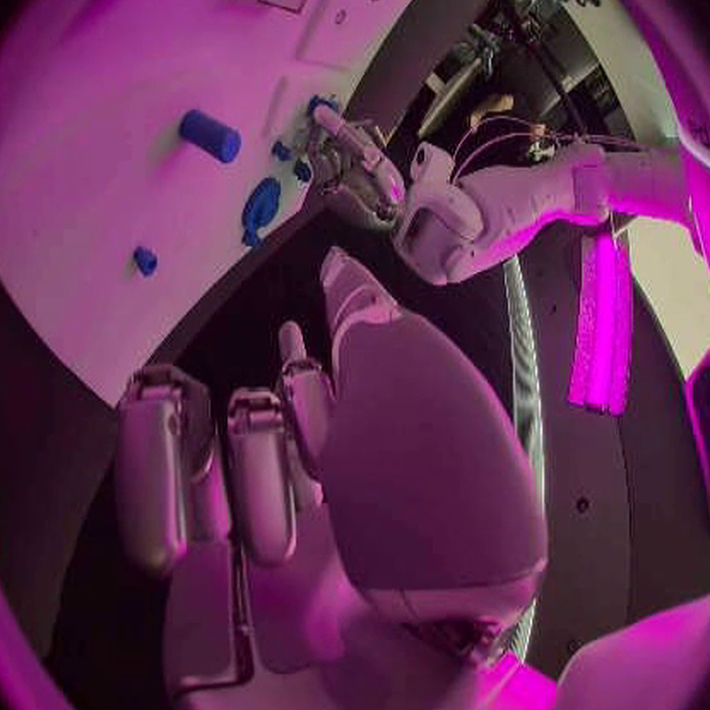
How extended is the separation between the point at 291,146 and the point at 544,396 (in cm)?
185.6

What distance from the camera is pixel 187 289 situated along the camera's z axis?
213mm

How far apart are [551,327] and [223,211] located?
221.3 cm

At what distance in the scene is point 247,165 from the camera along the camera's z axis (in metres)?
0.183

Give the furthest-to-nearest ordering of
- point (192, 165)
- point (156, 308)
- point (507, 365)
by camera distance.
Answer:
1. point (507, 365)
2. point (156, 308)
3. point (192, 165)

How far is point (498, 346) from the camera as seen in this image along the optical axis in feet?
5.441

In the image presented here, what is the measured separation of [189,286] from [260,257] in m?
0.209

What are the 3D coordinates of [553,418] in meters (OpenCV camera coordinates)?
(1.342, 0.330, 1.183)

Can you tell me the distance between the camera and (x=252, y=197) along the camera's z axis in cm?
22.5

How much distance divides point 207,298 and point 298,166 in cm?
19.8

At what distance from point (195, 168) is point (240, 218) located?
11.4 cm

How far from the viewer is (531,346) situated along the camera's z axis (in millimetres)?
1612

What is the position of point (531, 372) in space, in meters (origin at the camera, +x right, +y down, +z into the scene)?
(1.394, 0.096, 1.502)

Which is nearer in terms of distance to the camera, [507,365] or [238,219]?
[238,219]

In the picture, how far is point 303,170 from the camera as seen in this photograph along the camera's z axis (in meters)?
0.274

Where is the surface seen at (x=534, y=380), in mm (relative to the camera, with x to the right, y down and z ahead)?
(1378, 145, 1440)

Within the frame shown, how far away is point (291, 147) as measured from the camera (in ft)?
0.728

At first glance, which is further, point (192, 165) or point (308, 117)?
point (308, 117)

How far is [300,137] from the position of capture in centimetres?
22.0

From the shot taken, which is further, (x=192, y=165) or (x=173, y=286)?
(x=173, y=286)

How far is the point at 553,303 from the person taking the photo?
1582 millimetres

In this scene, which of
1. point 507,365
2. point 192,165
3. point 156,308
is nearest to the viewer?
point 192,165

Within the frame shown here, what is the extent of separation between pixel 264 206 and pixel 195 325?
0.593 ft
